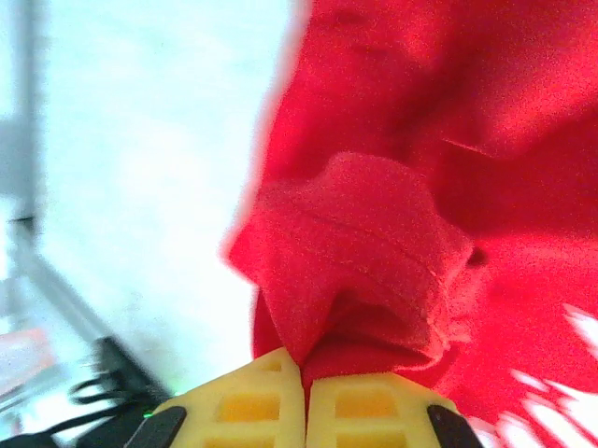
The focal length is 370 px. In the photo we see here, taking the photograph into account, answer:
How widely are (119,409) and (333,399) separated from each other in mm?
359

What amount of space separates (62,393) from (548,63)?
1.916 ft

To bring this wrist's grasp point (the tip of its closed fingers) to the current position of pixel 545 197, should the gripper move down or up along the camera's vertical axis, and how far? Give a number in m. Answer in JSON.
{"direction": "up", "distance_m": 0.046}

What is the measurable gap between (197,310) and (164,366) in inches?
3.22

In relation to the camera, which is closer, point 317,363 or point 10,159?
point 317,363

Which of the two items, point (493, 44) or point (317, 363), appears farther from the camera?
point (493, 44)

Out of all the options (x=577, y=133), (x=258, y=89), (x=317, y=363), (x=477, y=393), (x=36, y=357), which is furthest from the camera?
(x=36, y=357)

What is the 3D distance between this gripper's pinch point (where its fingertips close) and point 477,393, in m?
0.10

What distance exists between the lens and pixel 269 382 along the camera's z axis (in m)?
0.07

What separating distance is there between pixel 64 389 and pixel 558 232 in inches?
21.64

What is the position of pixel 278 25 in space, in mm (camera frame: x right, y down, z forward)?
(-11, -105, 189)

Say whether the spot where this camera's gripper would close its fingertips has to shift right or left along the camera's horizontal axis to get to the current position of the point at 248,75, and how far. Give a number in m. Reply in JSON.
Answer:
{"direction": "left", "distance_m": 0.029}

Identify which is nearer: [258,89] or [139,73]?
[258,89]

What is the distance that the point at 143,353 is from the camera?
33.2 centimetres

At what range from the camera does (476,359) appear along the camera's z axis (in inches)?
6.09

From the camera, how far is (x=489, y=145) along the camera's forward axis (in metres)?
0.14

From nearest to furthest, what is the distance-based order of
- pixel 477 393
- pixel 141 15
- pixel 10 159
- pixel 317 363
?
pixel 317 363, pixel 477 393, pixel 141 15, pixel 10 159

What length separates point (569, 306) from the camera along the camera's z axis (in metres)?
0.13

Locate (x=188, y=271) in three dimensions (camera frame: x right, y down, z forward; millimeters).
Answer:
(-82, 32, 271)

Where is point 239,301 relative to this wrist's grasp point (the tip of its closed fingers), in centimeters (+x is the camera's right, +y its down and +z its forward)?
(-4.1, 1.4, 15.3)

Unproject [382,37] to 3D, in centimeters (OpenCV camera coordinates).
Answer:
(3.5, -8.0, 15.4)

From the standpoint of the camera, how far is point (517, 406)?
149 mm

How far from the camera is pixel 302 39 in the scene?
180 millimetres

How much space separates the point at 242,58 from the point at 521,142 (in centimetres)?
14.9

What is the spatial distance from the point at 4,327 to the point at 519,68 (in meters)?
0.64

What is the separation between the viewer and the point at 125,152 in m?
0.29

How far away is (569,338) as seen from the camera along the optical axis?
0.14m
